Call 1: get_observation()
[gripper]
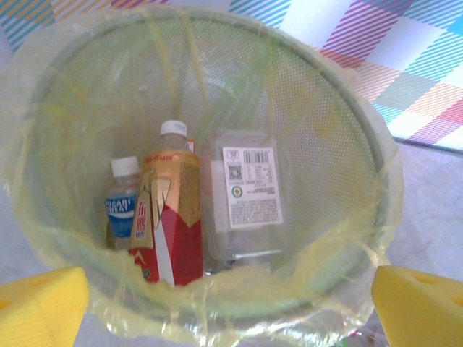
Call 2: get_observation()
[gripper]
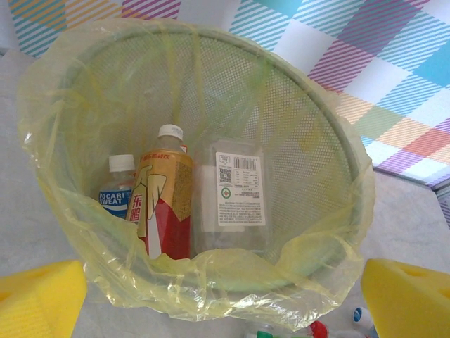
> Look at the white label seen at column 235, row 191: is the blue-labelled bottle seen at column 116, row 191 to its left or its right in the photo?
left
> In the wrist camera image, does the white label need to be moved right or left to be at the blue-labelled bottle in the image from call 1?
left
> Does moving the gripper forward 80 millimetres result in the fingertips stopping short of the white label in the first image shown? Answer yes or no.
yes
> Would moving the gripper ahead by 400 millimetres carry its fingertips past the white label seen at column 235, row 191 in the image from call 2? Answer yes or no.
yes
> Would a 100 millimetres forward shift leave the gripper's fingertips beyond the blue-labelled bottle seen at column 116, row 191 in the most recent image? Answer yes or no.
no
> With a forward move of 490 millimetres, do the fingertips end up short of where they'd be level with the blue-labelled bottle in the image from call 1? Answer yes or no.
no
